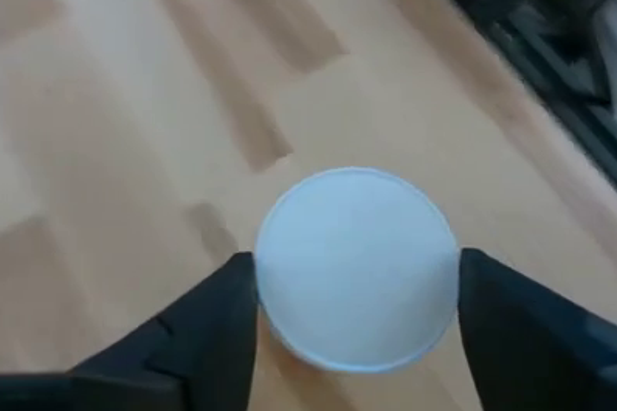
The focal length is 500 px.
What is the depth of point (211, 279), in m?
0.09
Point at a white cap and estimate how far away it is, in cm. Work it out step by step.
Position in the image: (357, 247)
Endpoints: (356, 168), (356, 371)
Size in the image = 371 − 168 = 203 px
Physical size ≈ 4.5 cm
Depth = focal length × physical size ÷ size in the image = 500 × 4.5 ÷ 203 = 11.1 cm
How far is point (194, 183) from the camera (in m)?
0.18
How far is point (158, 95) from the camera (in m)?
0.19
